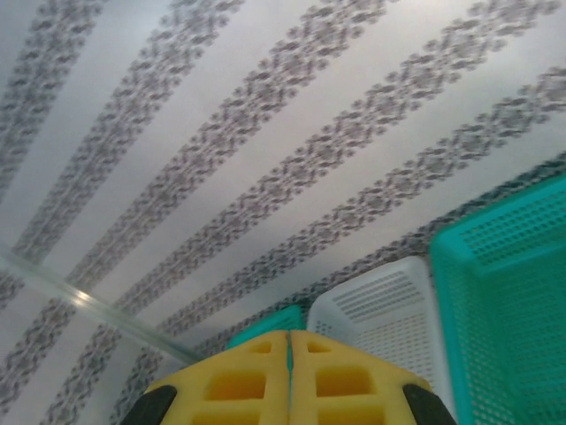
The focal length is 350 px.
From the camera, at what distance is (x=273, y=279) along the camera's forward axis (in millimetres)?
796

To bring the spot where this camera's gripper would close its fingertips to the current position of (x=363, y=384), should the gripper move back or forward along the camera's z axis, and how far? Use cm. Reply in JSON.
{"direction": "back", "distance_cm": 2.4}

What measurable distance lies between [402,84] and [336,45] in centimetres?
10.8

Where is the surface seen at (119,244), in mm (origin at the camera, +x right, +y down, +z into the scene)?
(-371, 65, 787)

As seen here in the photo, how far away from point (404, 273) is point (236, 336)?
0.470m

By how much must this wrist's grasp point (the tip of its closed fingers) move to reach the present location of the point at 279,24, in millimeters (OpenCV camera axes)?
(-6, -290, 366)

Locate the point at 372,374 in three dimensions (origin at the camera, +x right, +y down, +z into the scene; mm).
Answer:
(17, 31, 67)

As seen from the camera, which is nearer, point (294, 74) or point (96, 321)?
point (294, 74)

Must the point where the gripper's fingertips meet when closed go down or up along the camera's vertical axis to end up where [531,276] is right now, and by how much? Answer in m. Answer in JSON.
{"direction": "down", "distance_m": 0.059}

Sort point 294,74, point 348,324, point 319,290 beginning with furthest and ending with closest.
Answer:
point 319,290
point 348,324
point 294,74

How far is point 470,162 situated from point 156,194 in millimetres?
561

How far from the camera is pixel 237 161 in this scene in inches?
23.90

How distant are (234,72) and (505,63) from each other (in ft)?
1.202

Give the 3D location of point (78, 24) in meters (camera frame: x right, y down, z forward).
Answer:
(-0.295, -0.276, 0.495)

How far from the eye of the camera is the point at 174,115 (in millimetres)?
567

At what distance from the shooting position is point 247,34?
473mm

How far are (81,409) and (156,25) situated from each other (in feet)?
2.761

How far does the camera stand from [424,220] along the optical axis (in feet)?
2.078

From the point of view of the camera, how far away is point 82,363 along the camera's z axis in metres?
0.852

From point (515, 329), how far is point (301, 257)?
390 mm

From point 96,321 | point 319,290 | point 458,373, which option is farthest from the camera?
point 96,321

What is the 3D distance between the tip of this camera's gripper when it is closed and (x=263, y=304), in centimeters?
78.9

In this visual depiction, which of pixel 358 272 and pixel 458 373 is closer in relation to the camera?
pixel 458 373

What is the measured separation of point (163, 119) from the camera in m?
0.574

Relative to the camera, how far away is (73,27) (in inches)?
19.64

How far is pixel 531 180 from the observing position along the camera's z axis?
553 millimetres

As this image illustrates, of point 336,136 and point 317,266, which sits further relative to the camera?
point 317,266
